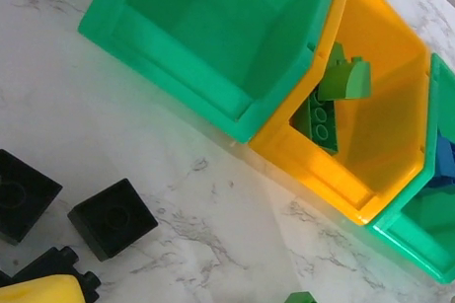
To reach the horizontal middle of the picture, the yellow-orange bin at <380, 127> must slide left.
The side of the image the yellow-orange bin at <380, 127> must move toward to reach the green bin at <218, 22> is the left.
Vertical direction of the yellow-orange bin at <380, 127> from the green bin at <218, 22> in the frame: down
